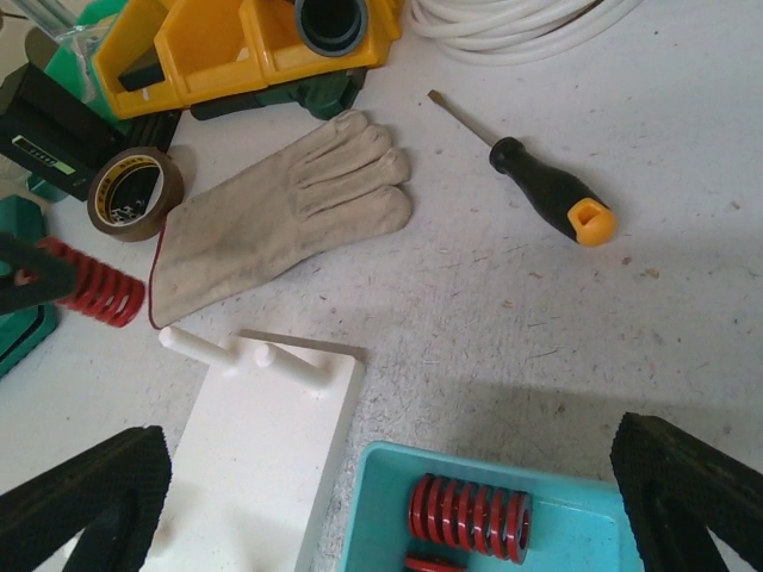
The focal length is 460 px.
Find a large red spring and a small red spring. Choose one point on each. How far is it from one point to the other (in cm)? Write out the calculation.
Large red spring: at (483, 518), depth ~ 20.4 cm
Small red spring: at (107, 294), depth ~ 22.3 cm
Difference in the image plane ~ 20.4 cm
Depth difference = 22.3 - 20.4 = 1.9 cm
Total distance = sqrt(difference in the image plane**2 + depth difference**2) = sqrt(20.4**2 + 1.9**2) = 20.5 cm
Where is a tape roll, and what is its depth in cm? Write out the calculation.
Position in the image: (131, 211)
Edge pixels: (105, 233), (164, 153)
Span in the image = sqrt((164 - 105)**2 + (233 - 153)**2) = 99 px
Physical span ~ 9.7 cm
Distance = focal length * physical span / span in the image = 460 * 9.7 / 99 = 45.1 cm
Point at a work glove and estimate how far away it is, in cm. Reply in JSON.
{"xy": [322, 196], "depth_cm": 34.8}
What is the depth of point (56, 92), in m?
0.494
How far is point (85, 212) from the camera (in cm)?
54.0
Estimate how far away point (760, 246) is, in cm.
22.9
